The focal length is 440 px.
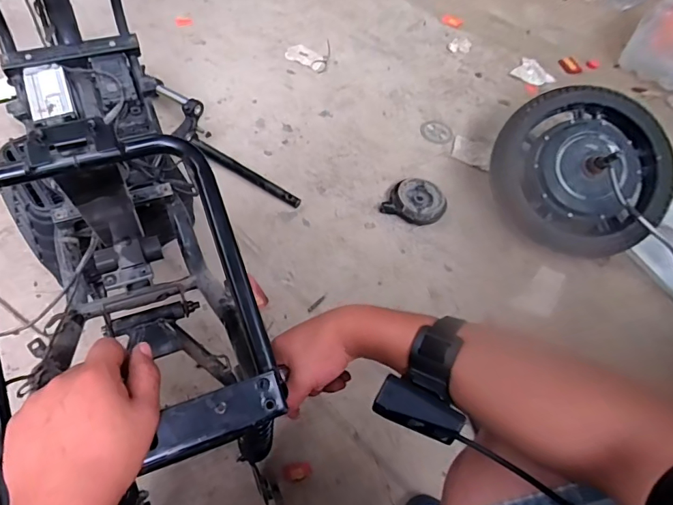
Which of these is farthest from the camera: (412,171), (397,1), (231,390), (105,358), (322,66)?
(397,1)

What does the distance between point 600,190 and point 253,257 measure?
2.721ft

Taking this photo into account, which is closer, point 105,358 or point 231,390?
point 105,358

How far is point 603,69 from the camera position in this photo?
181.0 centimetres

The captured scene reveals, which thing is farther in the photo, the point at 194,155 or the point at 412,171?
the point at 412,171

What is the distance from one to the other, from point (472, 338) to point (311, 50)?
4.307ft

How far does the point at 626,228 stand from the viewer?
46.57 inches

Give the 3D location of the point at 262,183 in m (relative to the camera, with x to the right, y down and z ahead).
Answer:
(-0.189, -0.169, 1.081)

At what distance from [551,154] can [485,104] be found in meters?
0.44

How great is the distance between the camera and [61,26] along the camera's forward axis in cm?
75.6

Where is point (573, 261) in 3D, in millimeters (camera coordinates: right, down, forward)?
(546, 23, 1148)

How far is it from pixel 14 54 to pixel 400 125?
972mm

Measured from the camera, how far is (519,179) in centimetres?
115.7

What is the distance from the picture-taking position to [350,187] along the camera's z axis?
1.16 m

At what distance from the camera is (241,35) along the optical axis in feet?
4.78

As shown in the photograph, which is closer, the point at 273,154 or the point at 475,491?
the point at 475,491

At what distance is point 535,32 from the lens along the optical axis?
190.0 cm

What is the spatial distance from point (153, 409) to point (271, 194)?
32.09 inches

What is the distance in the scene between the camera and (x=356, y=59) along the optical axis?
146.3 cm

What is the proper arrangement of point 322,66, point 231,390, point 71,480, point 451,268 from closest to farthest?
point 71,480, point 231,390, point 451,268, point 322,66

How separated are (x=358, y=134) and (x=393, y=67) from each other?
34.3 cm

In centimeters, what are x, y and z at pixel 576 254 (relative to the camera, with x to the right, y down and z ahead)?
(55.9, 0.9, 116.2)

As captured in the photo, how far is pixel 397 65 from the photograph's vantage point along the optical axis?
4.910 feet
